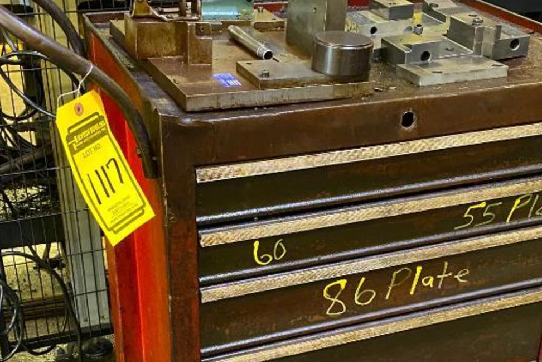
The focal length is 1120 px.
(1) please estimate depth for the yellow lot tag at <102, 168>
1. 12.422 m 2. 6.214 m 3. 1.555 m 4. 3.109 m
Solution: 3
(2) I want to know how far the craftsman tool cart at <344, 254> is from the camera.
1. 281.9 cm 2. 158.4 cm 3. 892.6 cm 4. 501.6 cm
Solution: 2
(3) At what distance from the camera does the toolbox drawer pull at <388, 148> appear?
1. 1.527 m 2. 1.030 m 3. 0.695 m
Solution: 1
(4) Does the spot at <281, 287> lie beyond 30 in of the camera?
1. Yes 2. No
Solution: 1
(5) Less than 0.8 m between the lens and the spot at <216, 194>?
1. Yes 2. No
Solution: 2
